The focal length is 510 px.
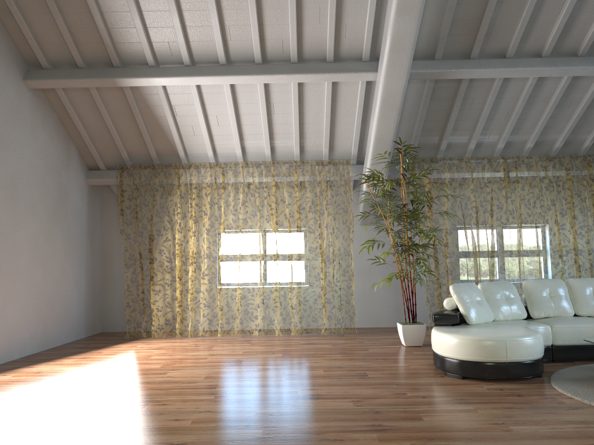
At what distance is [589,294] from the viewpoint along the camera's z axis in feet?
18.2

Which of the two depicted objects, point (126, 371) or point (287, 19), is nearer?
point (126, 371)

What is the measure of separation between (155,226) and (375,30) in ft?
40.6

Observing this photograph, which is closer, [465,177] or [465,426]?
[465,426]

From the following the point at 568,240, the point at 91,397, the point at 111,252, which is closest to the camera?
the point at 91,397

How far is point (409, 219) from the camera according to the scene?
20.8 ft

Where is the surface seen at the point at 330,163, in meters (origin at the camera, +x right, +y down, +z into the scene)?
(0.95, -1.65, 14.38)

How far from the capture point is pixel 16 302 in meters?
5.88

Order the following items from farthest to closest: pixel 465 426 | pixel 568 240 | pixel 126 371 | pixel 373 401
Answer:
pixel 568 240
pixel 126 371
pixel 373 401
pixel 465 426

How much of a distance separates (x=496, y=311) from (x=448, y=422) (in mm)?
2461

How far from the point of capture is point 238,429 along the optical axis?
3.13 m

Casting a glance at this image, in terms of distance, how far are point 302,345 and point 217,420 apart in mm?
3205

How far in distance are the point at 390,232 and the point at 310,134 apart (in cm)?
188

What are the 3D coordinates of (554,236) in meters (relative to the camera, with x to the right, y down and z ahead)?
(6.06, 0.32, 12.12)

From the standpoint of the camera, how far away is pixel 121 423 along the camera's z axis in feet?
10.8

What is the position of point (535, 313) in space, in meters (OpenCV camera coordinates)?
(2.53, 0.96, 5.45)

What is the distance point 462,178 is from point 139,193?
10.4 metres

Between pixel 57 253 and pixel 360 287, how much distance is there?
4.52 m

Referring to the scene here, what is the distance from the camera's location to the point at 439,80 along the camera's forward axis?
6507mm

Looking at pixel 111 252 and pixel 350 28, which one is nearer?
pixel 350 28

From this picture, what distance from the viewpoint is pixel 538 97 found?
6.78 metres

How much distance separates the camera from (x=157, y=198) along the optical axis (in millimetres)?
16782

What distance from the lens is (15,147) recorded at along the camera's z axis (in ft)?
19.4
